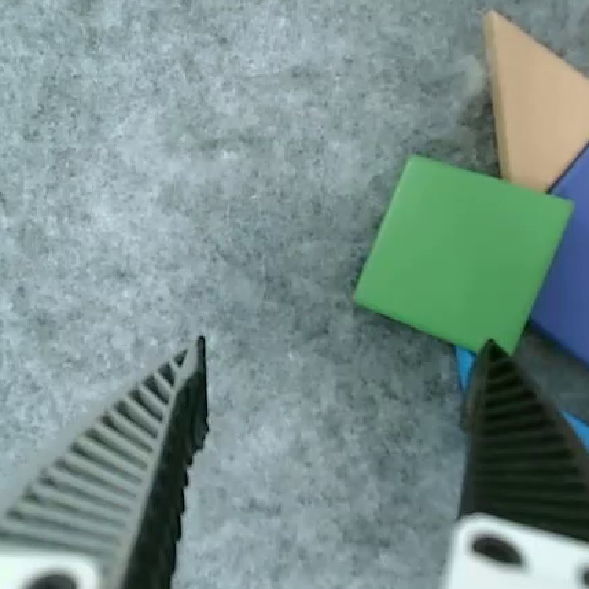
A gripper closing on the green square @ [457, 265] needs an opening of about 3 cm.
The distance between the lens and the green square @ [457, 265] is 13 cm.
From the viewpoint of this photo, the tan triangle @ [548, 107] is 13 cm away.
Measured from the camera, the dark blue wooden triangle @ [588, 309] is 13 cm away.
